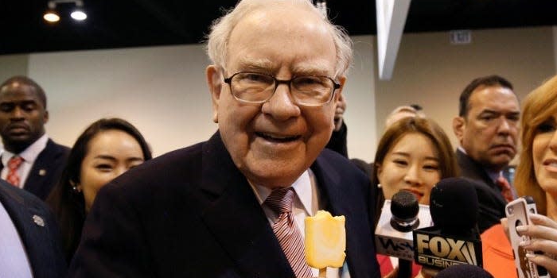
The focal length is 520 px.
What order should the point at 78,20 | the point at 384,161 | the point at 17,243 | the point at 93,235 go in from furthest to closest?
the point at 78,20 > the point at 384,161 > the point at 17,243 > the point at 93,235

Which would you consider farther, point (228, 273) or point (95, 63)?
point (95, 63)

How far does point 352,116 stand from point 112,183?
5.82m

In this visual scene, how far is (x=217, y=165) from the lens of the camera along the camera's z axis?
1.33m

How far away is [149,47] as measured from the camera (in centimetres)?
746

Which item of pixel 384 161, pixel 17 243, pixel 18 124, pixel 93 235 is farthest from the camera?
pixel 18 124

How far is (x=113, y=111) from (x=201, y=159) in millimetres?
6430

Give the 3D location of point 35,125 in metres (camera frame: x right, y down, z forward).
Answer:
(-1.80, -0.10, 3.91)

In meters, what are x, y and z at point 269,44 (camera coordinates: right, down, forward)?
(-0.02, -0.22, 1.21)

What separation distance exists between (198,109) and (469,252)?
6.29m

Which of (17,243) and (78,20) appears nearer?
(17,243)

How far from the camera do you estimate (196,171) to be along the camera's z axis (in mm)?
1346

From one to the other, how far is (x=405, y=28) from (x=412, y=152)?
483 centimetres

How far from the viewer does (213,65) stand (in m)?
1.36

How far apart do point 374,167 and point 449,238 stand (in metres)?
1.32

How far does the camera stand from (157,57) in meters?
7.44

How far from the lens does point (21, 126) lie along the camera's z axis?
3.87 m

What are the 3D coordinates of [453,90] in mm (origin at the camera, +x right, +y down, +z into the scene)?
(2309, -633, 6804)

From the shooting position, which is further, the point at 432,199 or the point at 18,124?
the point at 18,124

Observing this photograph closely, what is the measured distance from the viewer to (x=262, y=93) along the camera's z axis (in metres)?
1.22

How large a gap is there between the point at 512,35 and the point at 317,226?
21.7 feet

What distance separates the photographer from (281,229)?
1.31m

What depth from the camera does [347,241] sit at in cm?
146
